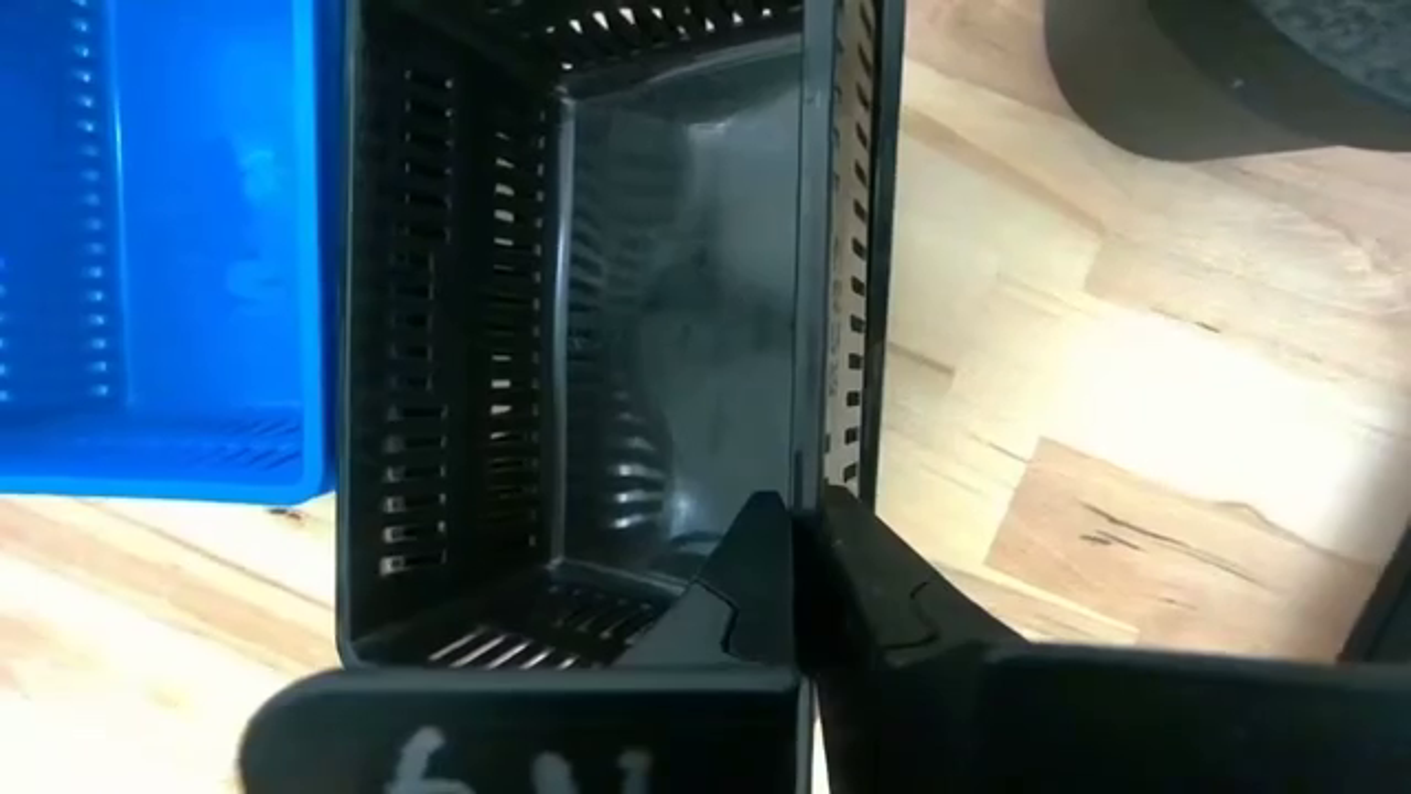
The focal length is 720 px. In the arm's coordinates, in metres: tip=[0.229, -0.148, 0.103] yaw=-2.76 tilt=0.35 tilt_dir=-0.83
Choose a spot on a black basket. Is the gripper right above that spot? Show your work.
Black basket: pixel (625, 157)
Spot straight below the gripper: (790, 461)
Gap right in the picture ≈ -0.046 m
Gap up in the picture ≈ 0.083 m
Picture right, in the arm's axes = (cos(yaw), sin(yaw)) = (cos(-2.76), sin(-2.76)) = (-0.928, -0.372)
Picture up, in the arm's axes = (-sin(yaw), cos(yaw)) = (0.372, -0.928)
Move = gap right × picture right + gap up × picture up = -0.046 × (-0.928, -0.372) + 0.083 × (0.372, -0.928) = (0.074, -0.060) m
Goal = tip + move = (0.229, -0.148) + (0.074, -0.060) = (0.303, -0.208) m
Distance to move = √(0.074² + (-0.060)²) = 0.095 m
Lined up (within 0.02 m)? 0.095 ≥ 0.02, so no
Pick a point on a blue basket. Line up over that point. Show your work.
Blue basket: pixel (164, 285)
Spot straight below the gripper: (790, 461)
Gap right in the picture ≈ -0.197 m
Gap up in the picture ≈ 0.051 m
Picture right, in the arm's axes = (cos(yaw), sin(yaw)) = (cos(-2.76), sin(-2.76)) = (-0.928, -0.372)
Picture up, in the arm's axes = (-sin(yaw), cos(yaw)) = (0.372, -0.928)
Move = gap right × picture right + gap up × picture up = -0.197 × (-0.928, -0.372) + 0.051 × (0.372, -0.928) = (0.202, 0.026) m
Goal = tip + move = (0.229, -0.148) + (0.202, 0.026) = (0.431, -0.122) m
Distance to move = √(0.202² + 0.026²) = 0.204 m
Already lined up (within 0.02 m)? 0.204 ≥ 0.02, so no
